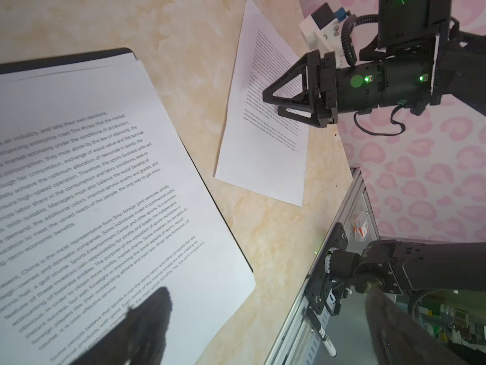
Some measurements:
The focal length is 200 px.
Operator: remaining fingertip advance to the marker pen at [323, 331], in cm? A rough figure will do.
Robot: 18
Operator: In the wrist cam view, is the marker pen at [323, 331] up or down from where the gripper points, and by how much, in cm? A rough figure will do. Use signs: + is down.
Robot: 34
Operator: What direction, left or right, puts the gripper in line with the marker pen at [323, 331]?
Robot: right
